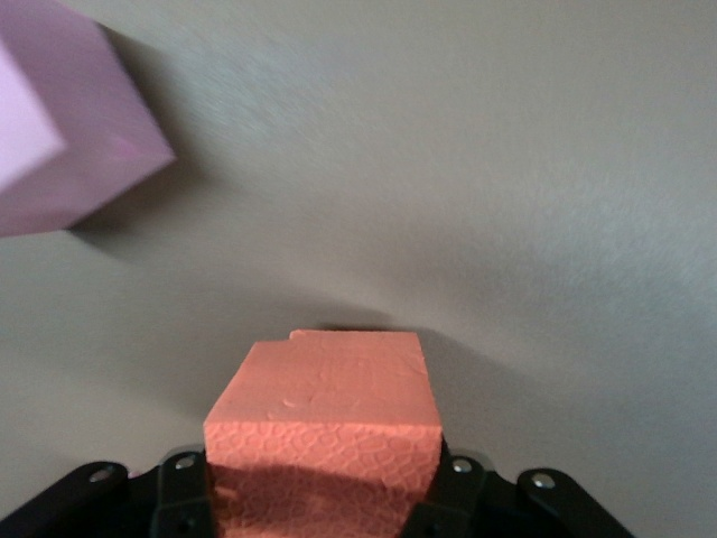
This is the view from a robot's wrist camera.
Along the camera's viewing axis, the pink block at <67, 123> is 124 mm out.
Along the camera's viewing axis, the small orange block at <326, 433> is 111 mm out.
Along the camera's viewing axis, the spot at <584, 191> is 167 mm out.
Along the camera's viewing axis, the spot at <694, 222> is 167 mm out.
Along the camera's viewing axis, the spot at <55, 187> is 142 mm out.
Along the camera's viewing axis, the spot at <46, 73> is 126 mm out.
